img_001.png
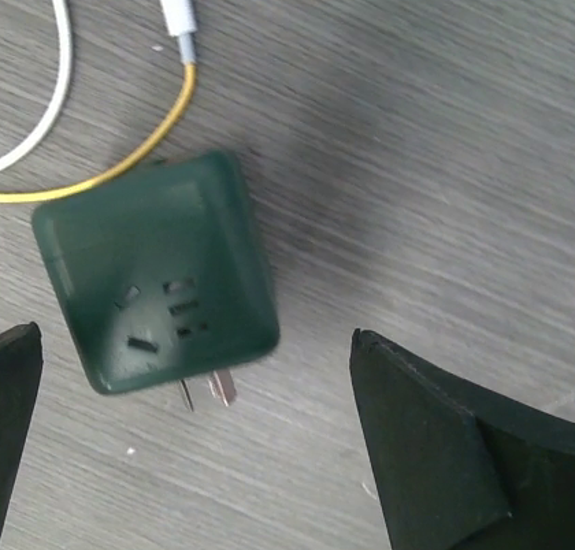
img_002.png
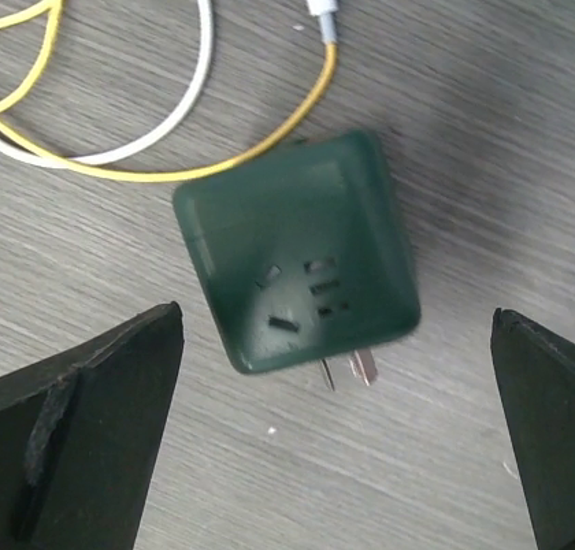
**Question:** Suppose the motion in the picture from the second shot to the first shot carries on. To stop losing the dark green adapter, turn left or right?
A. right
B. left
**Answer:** B

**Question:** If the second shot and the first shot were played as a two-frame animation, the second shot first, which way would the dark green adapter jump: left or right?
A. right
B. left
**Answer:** B

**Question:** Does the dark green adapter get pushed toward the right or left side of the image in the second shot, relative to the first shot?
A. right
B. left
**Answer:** A

